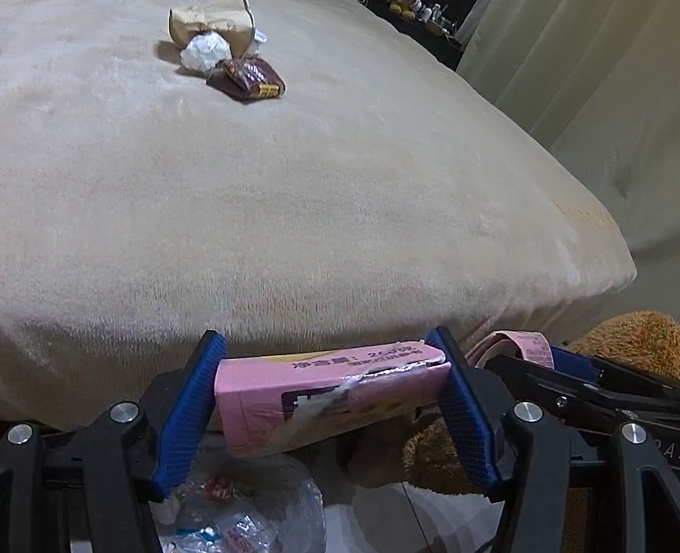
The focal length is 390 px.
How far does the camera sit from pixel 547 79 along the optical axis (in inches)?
59.42

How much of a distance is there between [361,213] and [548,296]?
264 millimetres

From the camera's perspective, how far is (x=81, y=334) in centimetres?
16.5

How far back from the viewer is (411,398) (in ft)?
0.330

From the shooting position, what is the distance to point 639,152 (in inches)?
39.35

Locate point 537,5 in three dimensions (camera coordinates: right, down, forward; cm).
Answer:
(106.0, -138.1, 145.3)

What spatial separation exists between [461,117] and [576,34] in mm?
1433

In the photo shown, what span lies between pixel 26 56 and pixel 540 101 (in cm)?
197.0

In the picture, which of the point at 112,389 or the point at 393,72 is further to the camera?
the point at 393,72

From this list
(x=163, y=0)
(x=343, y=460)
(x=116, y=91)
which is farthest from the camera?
(x=343, y=460)

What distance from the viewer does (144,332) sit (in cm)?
18.3

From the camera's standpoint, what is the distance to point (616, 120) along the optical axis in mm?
1095

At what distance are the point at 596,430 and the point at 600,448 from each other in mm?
55

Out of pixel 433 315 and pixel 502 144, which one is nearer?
pixel 433 315

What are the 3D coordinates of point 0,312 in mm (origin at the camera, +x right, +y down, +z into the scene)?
(-167, 23, 136)

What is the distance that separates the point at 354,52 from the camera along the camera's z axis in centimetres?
62.3

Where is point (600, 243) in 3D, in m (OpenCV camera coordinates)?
(0.444, -0.045, 0.549)

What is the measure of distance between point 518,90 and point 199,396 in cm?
208.8

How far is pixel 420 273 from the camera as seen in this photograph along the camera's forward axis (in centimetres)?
29.0

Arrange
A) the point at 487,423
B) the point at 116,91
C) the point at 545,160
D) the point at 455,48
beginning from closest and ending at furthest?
the point at 487,423 < the point at 116,91 < the point at 545,160 < the point at 455,48

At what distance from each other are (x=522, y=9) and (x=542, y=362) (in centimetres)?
213.1

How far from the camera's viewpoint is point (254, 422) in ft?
0.293
